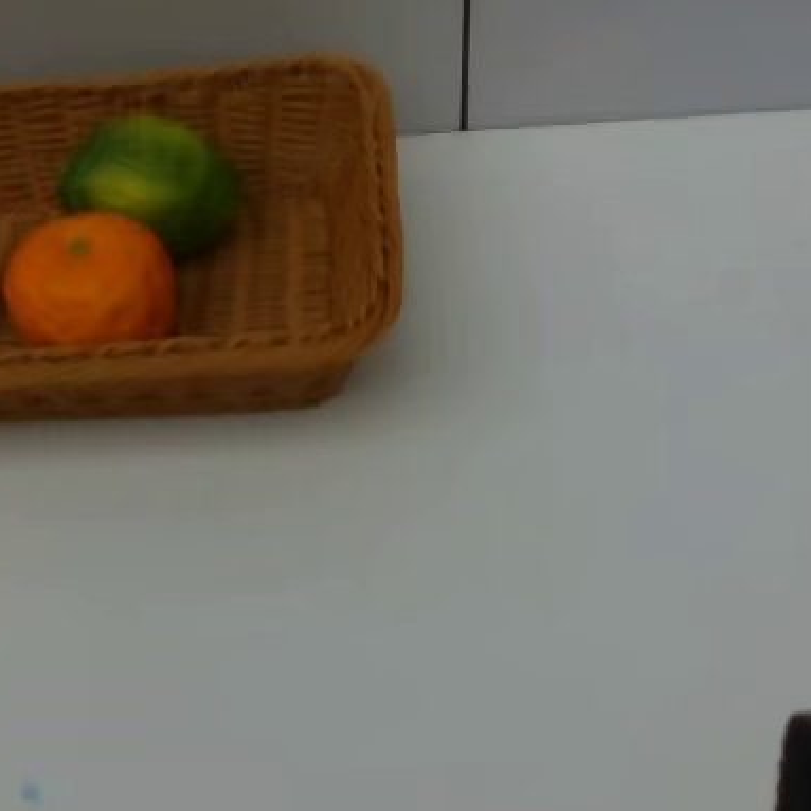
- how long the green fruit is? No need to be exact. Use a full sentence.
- The longest visible dimension of the green fruit is 77 mm.
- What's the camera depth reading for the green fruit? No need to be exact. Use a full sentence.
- The camera is separated from the green fruit by 571 mm.
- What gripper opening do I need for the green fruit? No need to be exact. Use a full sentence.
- The width across the green fruit works out to 50 mm.
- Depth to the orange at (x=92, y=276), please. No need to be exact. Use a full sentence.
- In camera coordinates, the orange at (x=92, y=276) has a depth of 532 mm.
